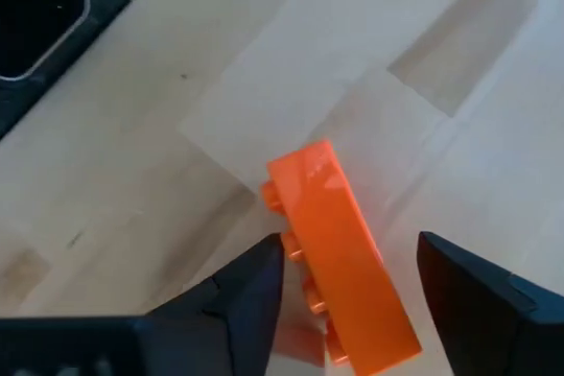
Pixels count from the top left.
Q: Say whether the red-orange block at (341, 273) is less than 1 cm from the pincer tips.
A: no
